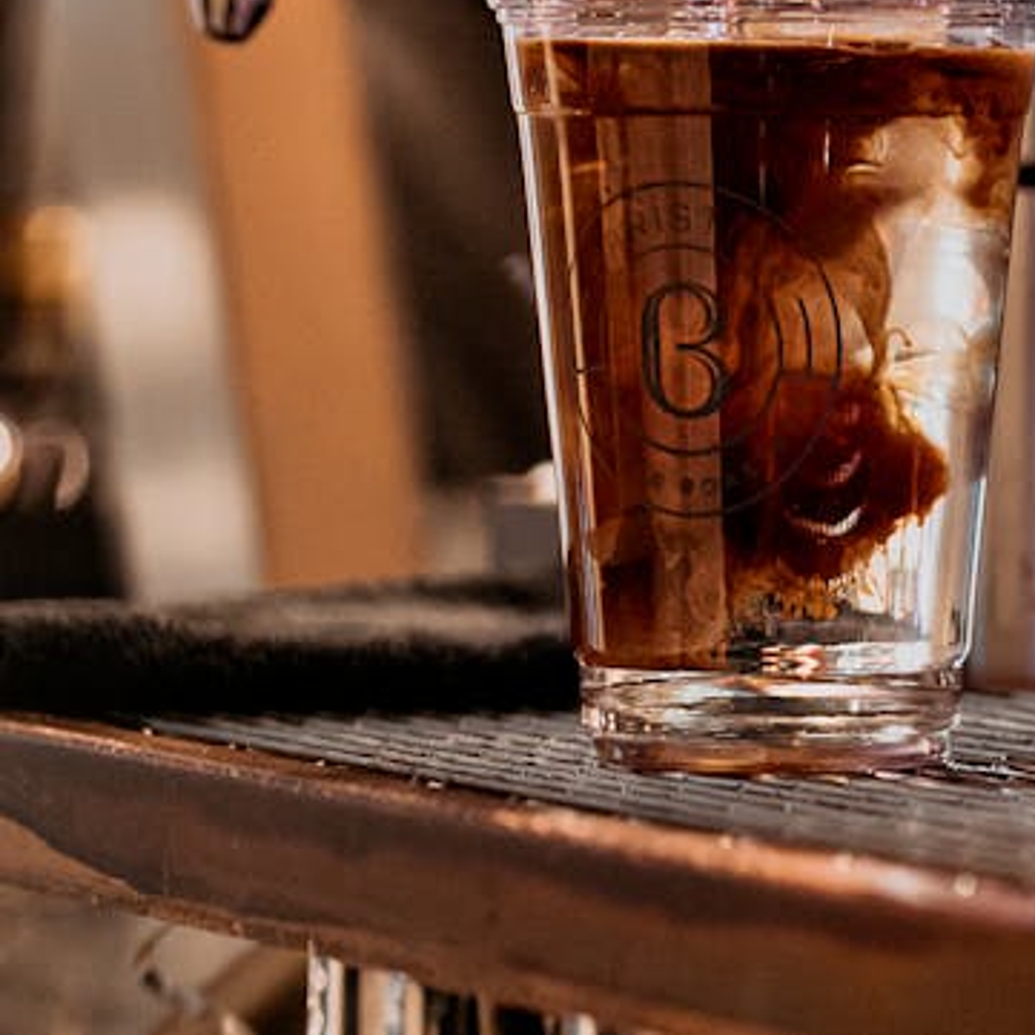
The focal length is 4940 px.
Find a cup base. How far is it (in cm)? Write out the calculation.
Location: (766, 721)
Opposite edges: (583, 718), (953, 723)
Apparent size = √((953 − 583)² + (723 − 718)²) = 370 px
Physical size ≈ 5.5 cm
Distance from the camera = focal length × physical size / apparent size = 4940 × 5.5 / 370 = 73.4 cm
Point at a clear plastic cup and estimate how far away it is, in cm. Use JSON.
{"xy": [772, 336], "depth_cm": 73.7}
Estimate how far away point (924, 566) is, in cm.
74.8
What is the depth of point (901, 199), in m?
0.738
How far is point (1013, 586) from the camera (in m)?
0.892
